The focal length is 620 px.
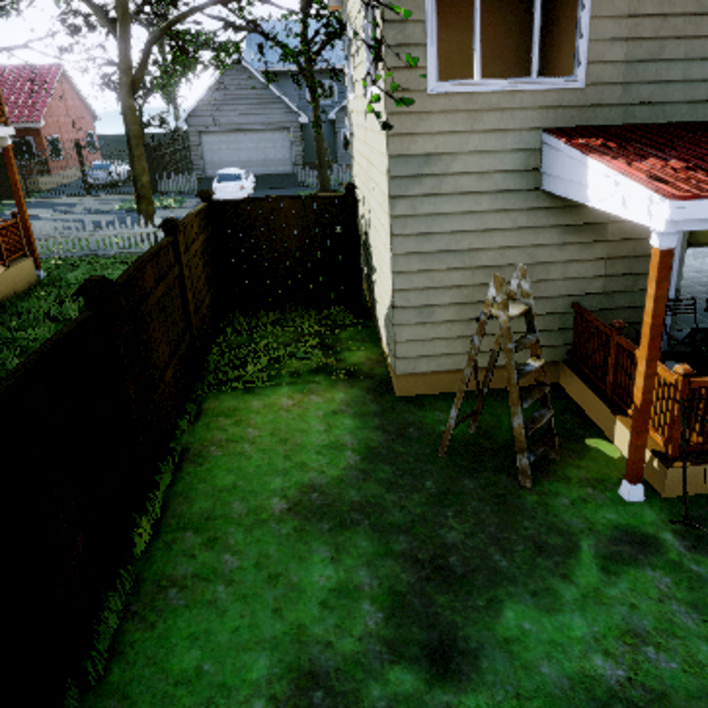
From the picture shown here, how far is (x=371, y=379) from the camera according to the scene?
9.74m

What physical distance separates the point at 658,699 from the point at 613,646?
0.49 metres

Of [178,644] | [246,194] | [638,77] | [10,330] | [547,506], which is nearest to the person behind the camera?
[178,644]

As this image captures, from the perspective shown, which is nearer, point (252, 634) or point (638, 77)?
point (252, 634)

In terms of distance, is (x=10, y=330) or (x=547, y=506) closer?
(x=547, y=506)

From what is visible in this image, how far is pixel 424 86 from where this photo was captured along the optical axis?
7.57 m

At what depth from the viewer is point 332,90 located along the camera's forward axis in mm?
41610

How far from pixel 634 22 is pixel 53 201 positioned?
32.1m

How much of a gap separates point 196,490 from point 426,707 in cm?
373

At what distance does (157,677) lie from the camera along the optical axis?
484 centimetres

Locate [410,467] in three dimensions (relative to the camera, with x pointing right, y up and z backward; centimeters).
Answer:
(69, -133, -732)

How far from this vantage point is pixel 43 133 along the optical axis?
37980 mm

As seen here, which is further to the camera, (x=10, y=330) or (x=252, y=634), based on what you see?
(x=10, y=330)

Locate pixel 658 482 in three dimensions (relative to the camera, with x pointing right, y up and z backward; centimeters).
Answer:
(329, -138, -649)

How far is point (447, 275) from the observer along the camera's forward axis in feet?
27.8

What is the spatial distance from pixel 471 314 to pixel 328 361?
9.24ft

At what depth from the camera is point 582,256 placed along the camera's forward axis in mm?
8469

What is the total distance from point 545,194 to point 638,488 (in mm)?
3982

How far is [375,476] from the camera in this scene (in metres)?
7.18

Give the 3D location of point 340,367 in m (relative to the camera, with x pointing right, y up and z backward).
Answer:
(-0.19, -0.22, -10.25)

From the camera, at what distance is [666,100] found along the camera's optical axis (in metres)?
7.78

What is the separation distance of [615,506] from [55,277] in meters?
14.8

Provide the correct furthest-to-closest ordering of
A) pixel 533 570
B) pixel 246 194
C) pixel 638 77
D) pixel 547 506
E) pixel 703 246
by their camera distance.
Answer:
1. pixel 246 194
2. pixel 703 246
3. pixel 638 77
4. pixel 547 506
5. pixel 533 570
